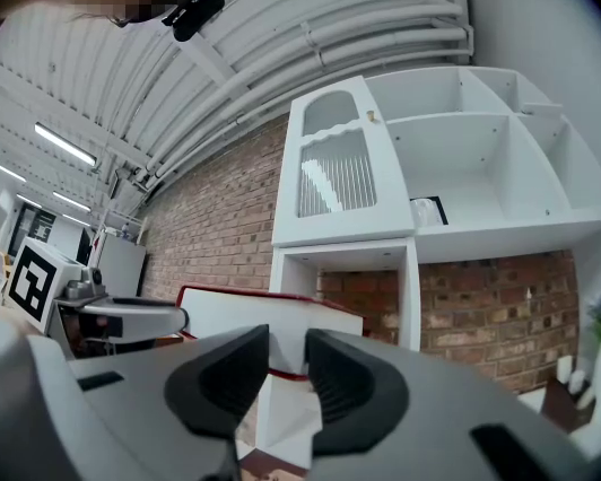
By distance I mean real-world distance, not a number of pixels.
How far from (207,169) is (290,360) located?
1.840m

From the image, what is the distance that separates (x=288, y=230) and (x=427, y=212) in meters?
0.298

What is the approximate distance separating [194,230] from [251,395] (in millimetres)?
1391

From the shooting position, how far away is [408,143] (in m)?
0.418

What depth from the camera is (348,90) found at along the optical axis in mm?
474

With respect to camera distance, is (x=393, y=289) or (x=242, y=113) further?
(x=242, y=113)

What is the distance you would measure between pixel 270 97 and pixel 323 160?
4.309ft

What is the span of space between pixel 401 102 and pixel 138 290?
2.771 m

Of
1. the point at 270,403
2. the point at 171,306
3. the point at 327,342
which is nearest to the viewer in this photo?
the point at 327,342

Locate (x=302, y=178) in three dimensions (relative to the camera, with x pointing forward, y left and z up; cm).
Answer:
(42.6, -0.5, 15.8)

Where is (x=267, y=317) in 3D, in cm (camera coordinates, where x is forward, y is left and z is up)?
(10.6, 2.2, -5.2)

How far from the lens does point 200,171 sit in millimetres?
1582

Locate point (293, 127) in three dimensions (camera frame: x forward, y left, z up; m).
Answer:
(0.523, 0.022, 0.387)

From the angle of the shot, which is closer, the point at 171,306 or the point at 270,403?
the point at 171,306

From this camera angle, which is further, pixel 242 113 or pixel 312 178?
pixel 242 113

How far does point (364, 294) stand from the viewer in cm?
54.6

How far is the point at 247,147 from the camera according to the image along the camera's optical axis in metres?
1.256

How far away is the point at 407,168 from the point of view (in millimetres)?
503

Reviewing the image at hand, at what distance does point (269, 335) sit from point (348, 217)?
0.891ft

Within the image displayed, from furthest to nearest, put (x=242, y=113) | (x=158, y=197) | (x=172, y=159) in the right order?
(x=158, y=197), (x=172, y=159), (x=242, y=113)

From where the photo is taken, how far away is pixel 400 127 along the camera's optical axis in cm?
37.6

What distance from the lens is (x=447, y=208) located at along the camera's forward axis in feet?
1.482

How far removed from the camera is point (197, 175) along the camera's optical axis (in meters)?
1.582
